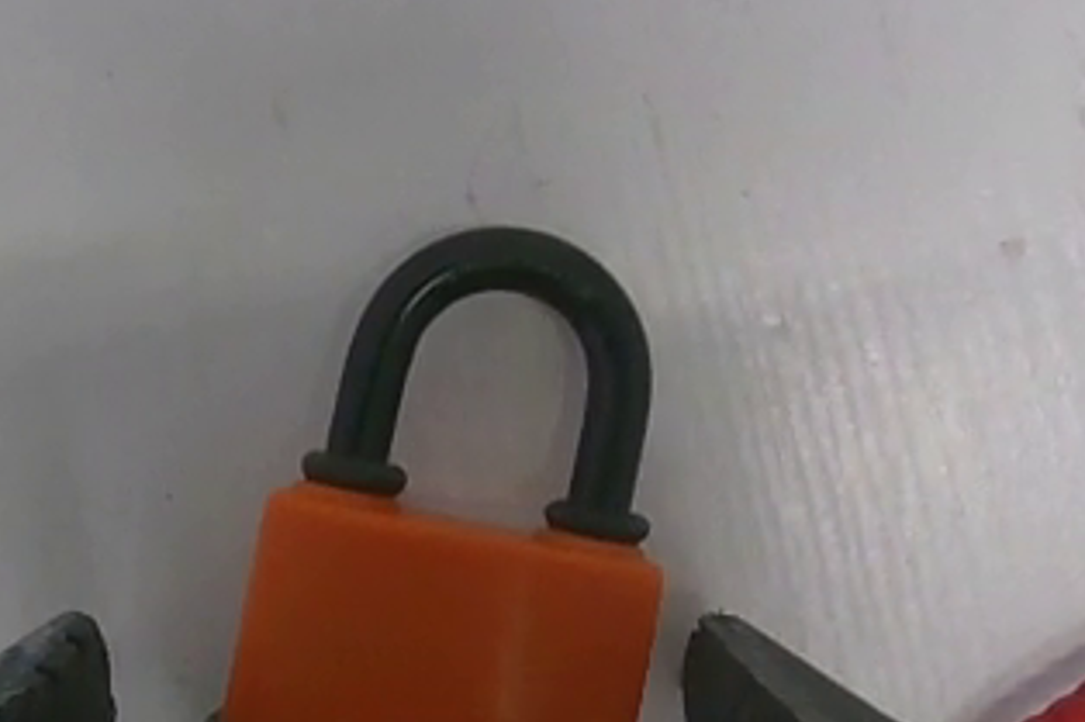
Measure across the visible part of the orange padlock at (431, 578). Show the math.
Real span ≈ 4.0 cm
Endpoints: (258, 551), (654, 613)
Span in pixels = √((654 − 258)² + (613 − 551)²) = 401 px
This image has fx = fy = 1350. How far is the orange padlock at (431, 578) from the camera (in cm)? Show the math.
Depth = focal length × real span / span in pixels = 1350 × 4.0 / 401 = 13.5 cm
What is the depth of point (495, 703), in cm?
13.1
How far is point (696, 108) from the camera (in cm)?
14.4
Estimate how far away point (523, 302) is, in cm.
14.6
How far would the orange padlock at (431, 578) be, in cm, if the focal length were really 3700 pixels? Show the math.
Depth = focal length × real span / span in pixels = 3700 × 4.0 / 401 = 36.9 cm
